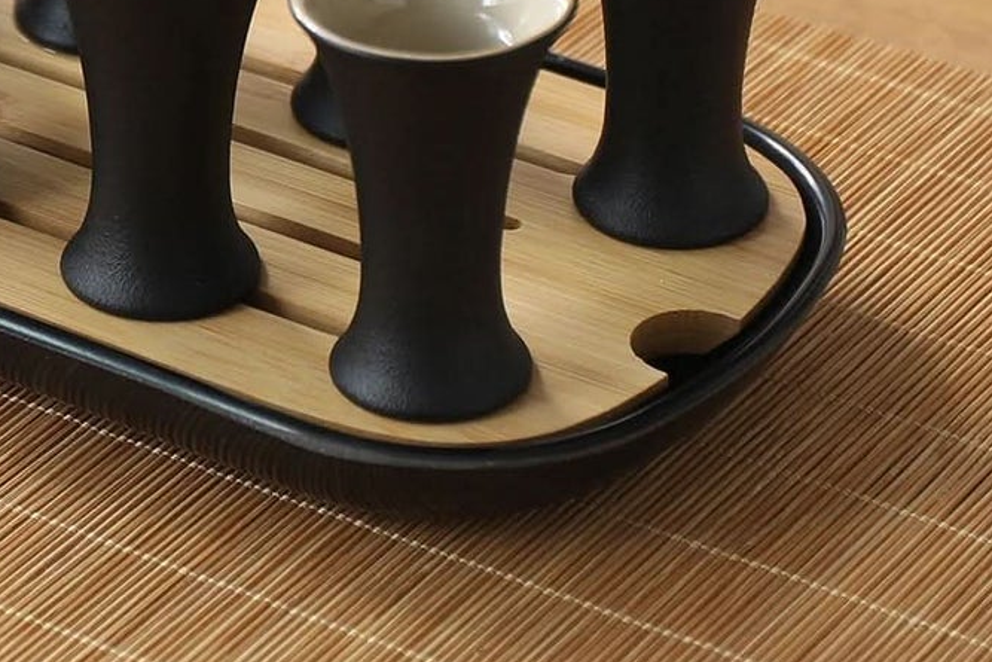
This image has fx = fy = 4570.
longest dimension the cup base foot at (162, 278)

31 mm

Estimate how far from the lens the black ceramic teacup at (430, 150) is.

678 mm

